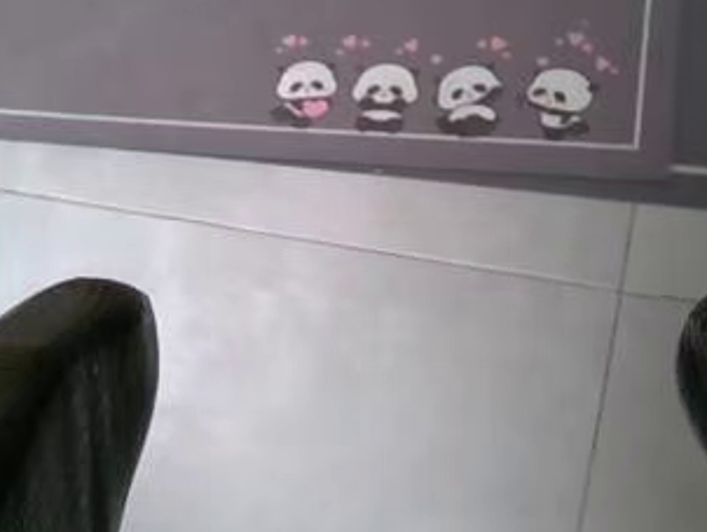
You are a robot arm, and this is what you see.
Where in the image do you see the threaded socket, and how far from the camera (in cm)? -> I can't tell, because I don't see any threaded socket.
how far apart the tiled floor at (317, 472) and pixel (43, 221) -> ~30.7 cm
